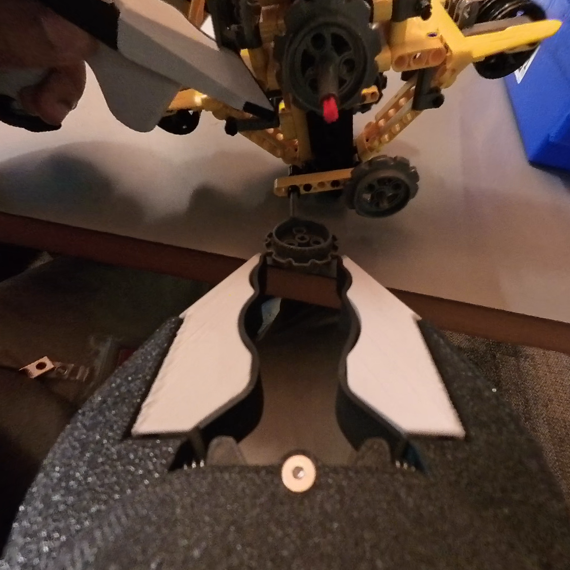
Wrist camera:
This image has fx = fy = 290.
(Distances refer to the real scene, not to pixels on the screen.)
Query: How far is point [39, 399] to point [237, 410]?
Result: 20.9 cm
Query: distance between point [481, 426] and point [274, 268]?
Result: 11.4 cm
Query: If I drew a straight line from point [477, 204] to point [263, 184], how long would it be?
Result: 15.0 cm
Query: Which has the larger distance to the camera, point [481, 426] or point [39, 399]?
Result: point [39, 399]
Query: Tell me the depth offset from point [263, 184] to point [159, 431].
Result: -13.5 cm
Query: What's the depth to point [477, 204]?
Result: 19.7 cm
